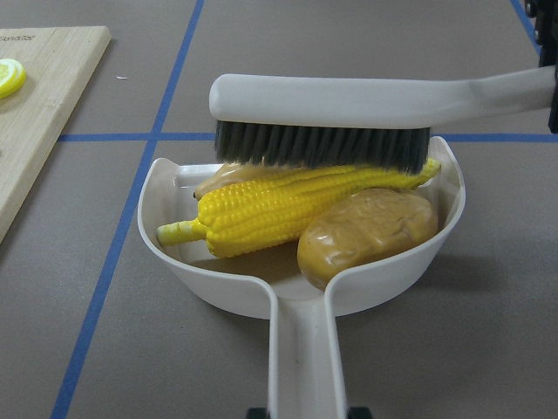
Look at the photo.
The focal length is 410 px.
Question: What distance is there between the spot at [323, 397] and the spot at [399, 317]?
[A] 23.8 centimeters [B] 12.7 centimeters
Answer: B

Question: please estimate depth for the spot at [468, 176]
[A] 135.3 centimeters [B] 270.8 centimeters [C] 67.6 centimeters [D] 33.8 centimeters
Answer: D

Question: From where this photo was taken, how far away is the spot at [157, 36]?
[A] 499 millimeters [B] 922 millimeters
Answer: A

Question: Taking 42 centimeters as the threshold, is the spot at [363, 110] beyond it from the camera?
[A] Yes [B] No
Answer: B

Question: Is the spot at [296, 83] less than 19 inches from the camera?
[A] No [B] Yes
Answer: B

